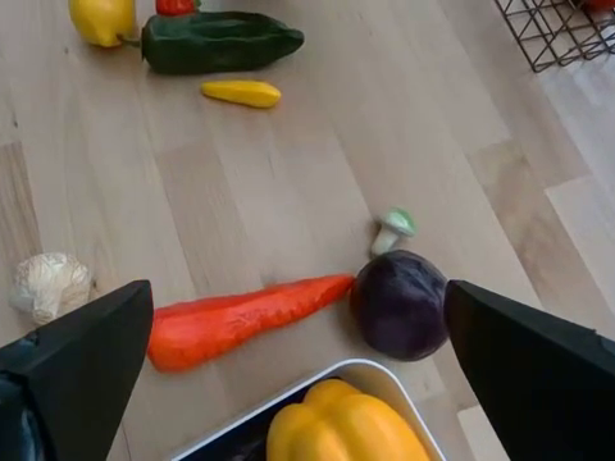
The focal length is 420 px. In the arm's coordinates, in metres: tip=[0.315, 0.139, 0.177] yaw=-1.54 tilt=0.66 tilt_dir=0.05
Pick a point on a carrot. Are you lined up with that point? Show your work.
Carrot: pixel (246, 320)
Where the gripper would land if lowered vertically: (286, 337)
Gap right in the image ≈ -0.025 m
Gap up in the image ≈ 0.009 m
Image right, in the arm's axes = (cos(yaw), sin(yaw)) = (cos(-1.54), sin(-1.54)) = (0.031, -1.000)
Image up, in the arm's axes = (-sin(yaw), cos(yaw)) = (1.000, 0.031)
Move = gap right × image right + gap up × image up = -0.025 × (0.031, -1.000) + 0.009 × (1.000, 0.031) = (0.008, 0.025) m
Goal = tip + move = (0.315, 0.139) + (0.008, 0.025) = (0.323, 0.164) m
Distance to move = √(0.008² + 0.025²) = 0.026 m
Lined up (within 0.02 m)? 0.026 ≥ 0.02, so no
